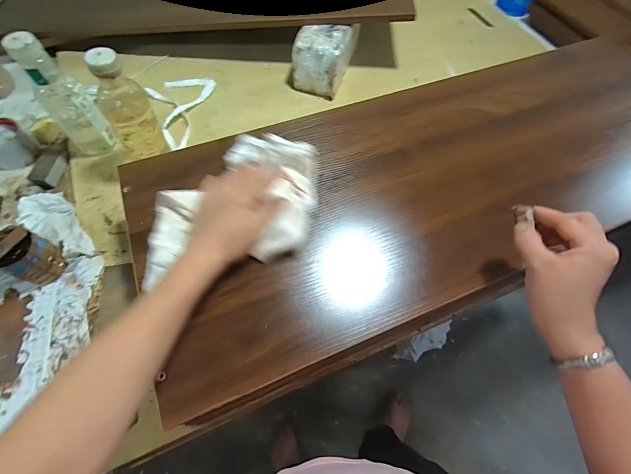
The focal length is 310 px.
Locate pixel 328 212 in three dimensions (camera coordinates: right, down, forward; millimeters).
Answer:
(18, -34, 424)

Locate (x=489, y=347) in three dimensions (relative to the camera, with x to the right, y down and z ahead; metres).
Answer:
(0.733, 0.465, 1.300)

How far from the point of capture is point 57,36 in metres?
0.788

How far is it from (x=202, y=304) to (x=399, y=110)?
439 mm

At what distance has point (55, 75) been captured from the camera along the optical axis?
482mm

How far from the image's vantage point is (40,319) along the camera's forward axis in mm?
469

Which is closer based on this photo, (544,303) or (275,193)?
(544,303)

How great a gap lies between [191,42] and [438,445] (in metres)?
1.638

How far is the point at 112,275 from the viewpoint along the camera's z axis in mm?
465

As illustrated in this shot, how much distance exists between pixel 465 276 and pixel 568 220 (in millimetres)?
121

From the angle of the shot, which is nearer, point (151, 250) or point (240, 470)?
point (151, 250)

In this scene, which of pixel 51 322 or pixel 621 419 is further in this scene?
pixel 51 322

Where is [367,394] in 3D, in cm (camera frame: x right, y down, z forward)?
(20.0, 60.1, 118.0)

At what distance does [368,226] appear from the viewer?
416mm

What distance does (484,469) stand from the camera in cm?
113.4

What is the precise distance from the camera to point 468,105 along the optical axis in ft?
1.808

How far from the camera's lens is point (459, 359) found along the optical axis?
1.300 metres

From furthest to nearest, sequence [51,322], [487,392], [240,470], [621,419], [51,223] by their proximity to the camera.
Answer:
[487,392] > [240,470] > [51,223] > [51,322] > [621,419]

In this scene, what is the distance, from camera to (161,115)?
650mm

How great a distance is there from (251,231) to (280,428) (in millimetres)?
1034

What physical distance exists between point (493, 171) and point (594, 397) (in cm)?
31.5

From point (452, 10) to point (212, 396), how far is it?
1100 mm

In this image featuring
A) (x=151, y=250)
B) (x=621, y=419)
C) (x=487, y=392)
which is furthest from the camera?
(x=487, y=392)
